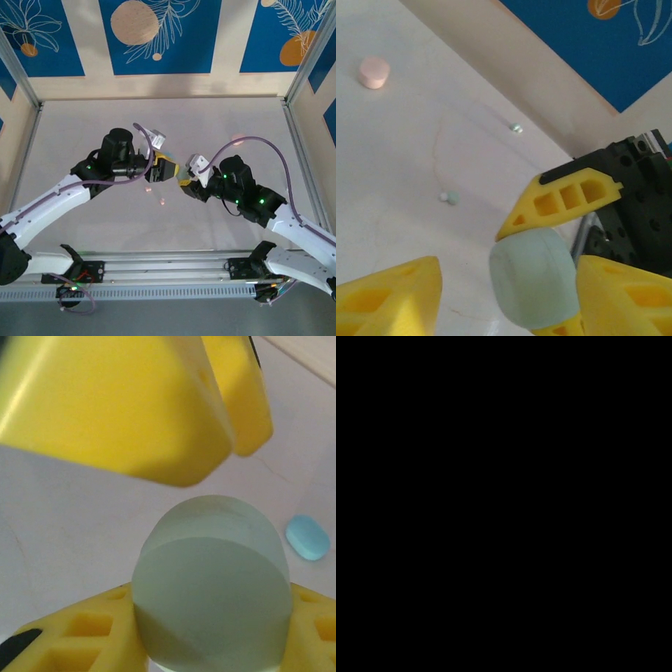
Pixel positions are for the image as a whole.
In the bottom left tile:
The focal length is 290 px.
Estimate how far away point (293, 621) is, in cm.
7.0
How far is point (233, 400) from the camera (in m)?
0.111
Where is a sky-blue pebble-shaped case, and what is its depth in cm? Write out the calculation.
Position in the image: (308, 537)
Edges: (290, 521), (324, 555)
Size in the image = √((324 − 290)² + (555 − 521)²) = 48 px
True size ≈ 5.8 cm
Depth = focal length × true size ÷ size in the image = 290 × 5.8 ÷ 48 = 35.0 cm
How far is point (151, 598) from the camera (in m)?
0.071
